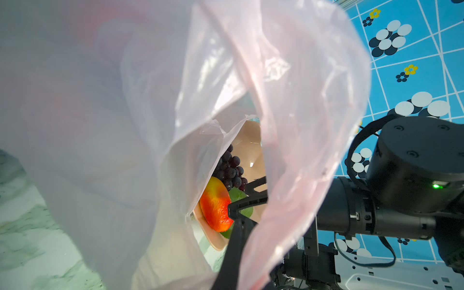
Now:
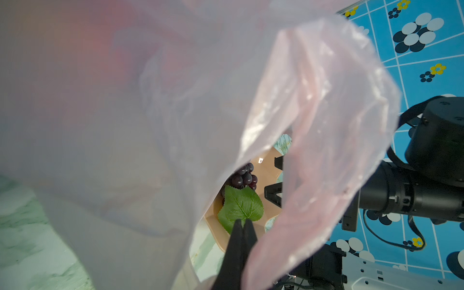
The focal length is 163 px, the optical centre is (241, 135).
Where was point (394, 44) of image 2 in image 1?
[370, 49]
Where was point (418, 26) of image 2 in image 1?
[390, 32]
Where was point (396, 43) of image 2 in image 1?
[372, 48]
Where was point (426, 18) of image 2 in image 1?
[396, 25]
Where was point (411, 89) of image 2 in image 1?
[390, 89]
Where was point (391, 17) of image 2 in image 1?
[365, 25]
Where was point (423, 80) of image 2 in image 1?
[399, 80]
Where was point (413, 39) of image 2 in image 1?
[387, 44]
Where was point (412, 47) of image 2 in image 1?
[386, 51]
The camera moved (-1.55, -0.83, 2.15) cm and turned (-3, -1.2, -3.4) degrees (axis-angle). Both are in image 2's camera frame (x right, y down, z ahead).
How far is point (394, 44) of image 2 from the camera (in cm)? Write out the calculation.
Same point in image 1: (370, 49)
Lens distortion: small, but non-square pixels can throw off triangulation
Depth ≈ 56.4 cm
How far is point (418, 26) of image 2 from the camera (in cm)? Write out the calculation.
Same point in image 1: (390, 32)
Lens distortion: small, but non-square pixels can throw off triangulation
Depth ≈ 52.8 cm
